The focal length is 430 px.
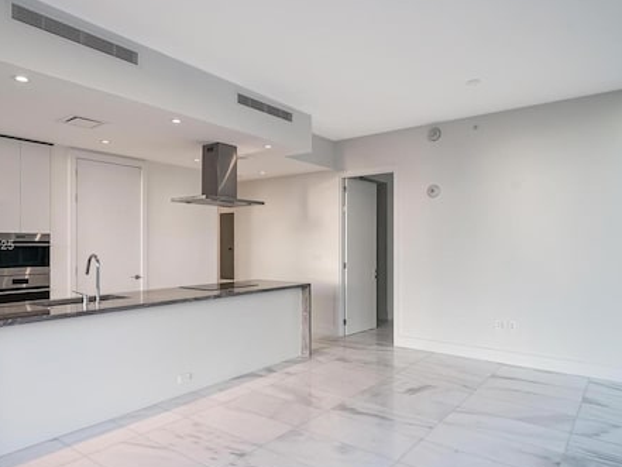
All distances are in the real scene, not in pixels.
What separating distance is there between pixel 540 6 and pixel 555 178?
2.40 meters

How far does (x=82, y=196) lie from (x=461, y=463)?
15.1ft

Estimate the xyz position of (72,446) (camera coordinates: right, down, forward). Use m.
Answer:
(-1.61, 1.44, 2.78)

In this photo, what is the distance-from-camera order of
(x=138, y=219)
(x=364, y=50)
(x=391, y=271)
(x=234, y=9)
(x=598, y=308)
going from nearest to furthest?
(x=234, y=9) < (x=364, y=50) < (x=598, y=308) < (x=138, y=219) < (x=391, y=271)

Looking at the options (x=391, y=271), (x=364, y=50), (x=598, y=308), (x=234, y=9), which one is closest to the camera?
(x=234, y=9)

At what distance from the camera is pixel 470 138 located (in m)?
5.43

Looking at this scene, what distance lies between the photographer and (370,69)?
12.9ft

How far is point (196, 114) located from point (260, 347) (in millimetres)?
2476

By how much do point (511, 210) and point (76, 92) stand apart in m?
4.59

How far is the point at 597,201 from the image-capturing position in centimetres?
464

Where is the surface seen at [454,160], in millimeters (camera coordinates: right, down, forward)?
(1782, -913, 5547)

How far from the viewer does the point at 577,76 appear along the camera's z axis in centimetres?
421

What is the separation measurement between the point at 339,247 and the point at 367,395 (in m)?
2.91

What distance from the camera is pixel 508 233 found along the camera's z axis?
5.17m

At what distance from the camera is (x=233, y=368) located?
4279mm

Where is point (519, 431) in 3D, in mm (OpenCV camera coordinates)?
(1545, 1473, 3272)

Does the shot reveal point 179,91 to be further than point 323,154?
No

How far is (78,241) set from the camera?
15.8 feet

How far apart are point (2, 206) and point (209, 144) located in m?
2.16

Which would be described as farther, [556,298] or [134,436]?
[556,298]

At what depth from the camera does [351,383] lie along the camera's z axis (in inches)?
168

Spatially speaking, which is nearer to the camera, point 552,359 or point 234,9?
point 234,9

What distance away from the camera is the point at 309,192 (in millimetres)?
6877
